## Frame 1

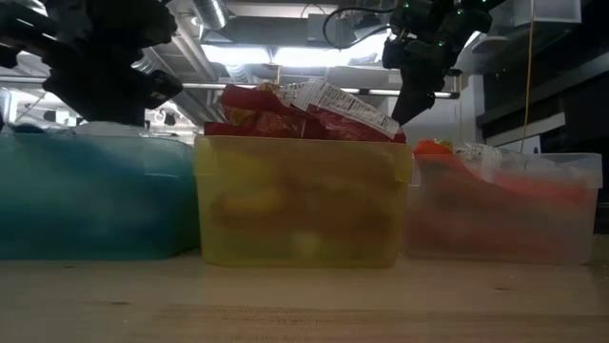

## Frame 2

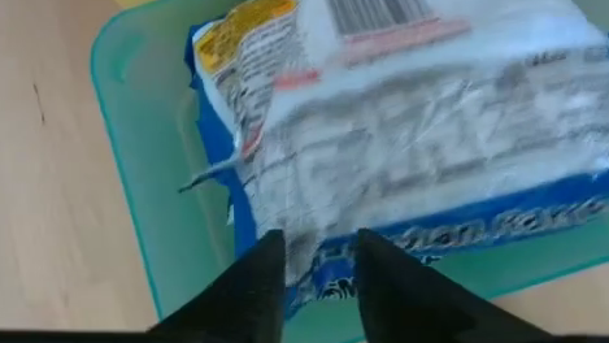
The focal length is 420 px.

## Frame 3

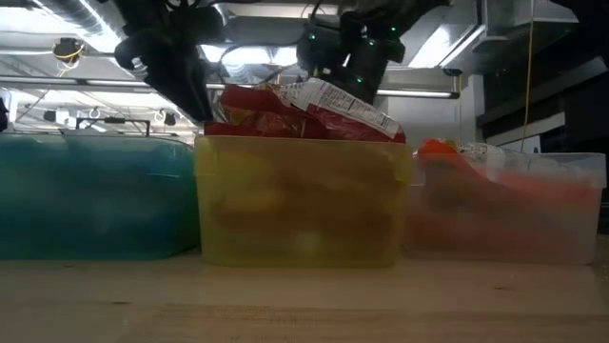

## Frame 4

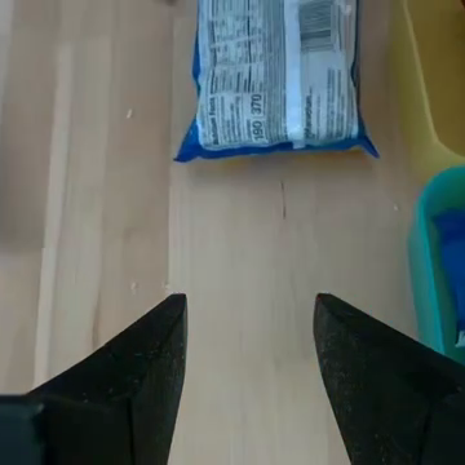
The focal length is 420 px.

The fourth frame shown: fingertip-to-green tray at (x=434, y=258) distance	0.12m
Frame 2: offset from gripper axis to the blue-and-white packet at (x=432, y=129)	Right: 0.03m, up: 0.03m
